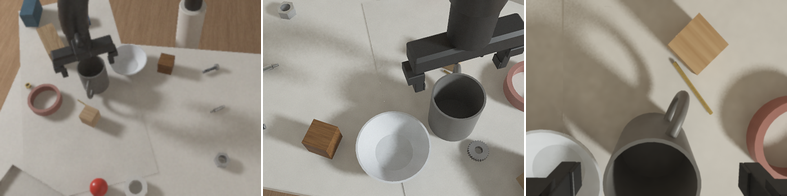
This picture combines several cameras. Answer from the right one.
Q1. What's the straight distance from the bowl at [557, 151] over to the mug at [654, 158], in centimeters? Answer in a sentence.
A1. From the bowl at [557, 151] to the mug at [654, 158] it is 10.9cm.

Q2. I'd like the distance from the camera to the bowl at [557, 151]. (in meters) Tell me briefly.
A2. The bowl at [557, 151] sits 0.267m from the camera.

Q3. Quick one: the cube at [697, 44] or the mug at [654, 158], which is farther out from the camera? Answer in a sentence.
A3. In this photo, of the mug at [654, 158] and the cube at [697, 44], the more distant one is the mug.

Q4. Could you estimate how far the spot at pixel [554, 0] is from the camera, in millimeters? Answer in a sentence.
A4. Looking through the camera, the spot at pixel [554, 0] is about 244mm away.

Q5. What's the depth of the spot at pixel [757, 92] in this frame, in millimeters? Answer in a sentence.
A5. The spot at pixel [757, 92] has a depth from the camera of 259mm.

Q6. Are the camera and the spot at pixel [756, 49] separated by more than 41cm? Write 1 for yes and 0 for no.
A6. 0

